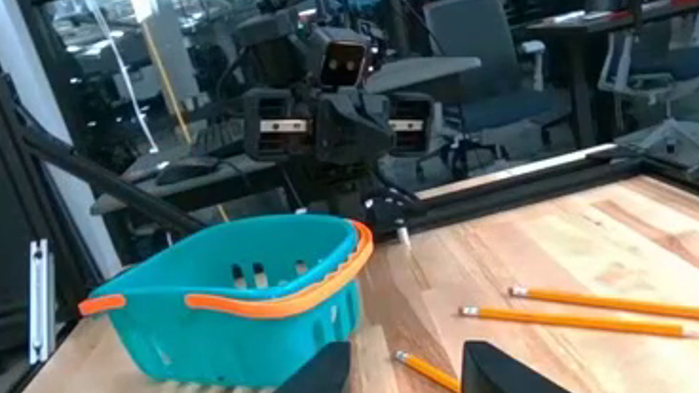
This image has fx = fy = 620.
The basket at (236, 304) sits 34.3 centimetres from the gripper's fingertips.
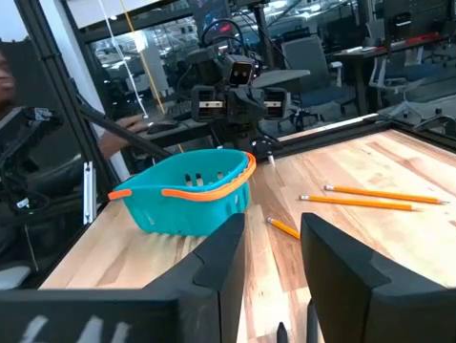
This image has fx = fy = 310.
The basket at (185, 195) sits 34.6 centimetres from the gripper's fingertips.
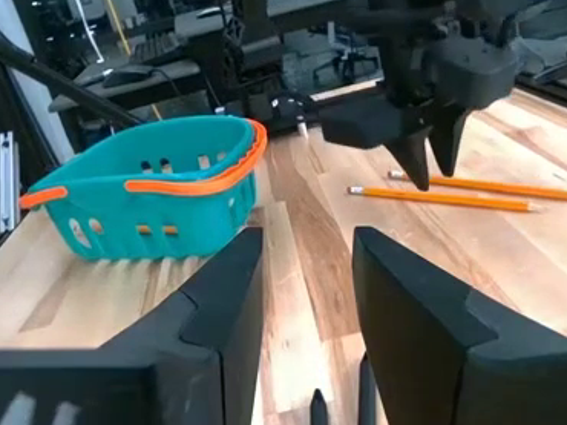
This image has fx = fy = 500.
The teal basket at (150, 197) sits 36.9 centimetres from the gripper's fingertips.
